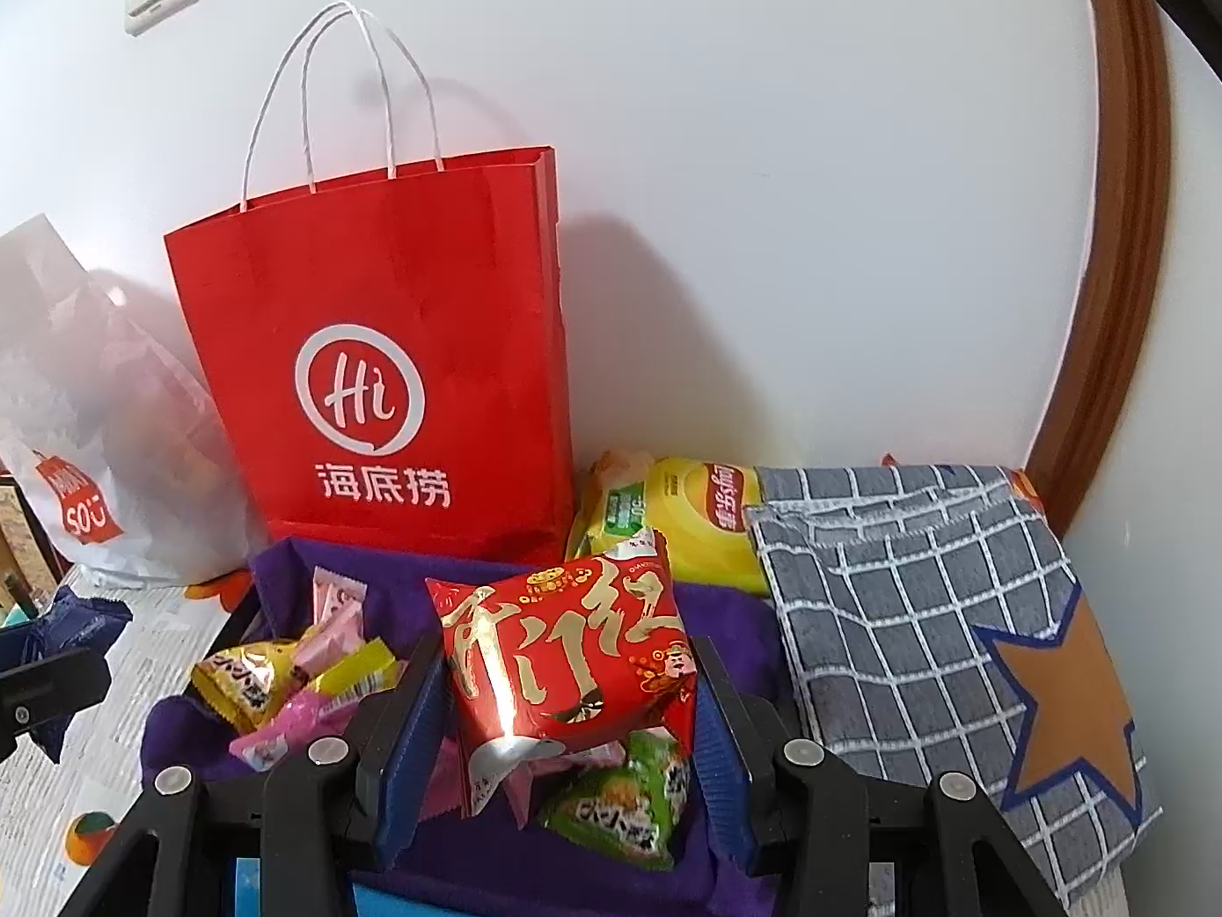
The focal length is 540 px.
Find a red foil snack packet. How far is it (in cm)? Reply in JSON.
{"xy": [577, 655], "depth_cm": 10.1}
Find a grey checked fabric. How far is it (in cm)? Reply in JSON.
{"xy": [885, 563], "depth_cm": 32.3}
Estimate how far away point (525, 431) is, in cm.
28.8
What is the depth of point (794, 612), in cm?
27.3
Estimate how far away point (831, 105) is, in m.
0.256
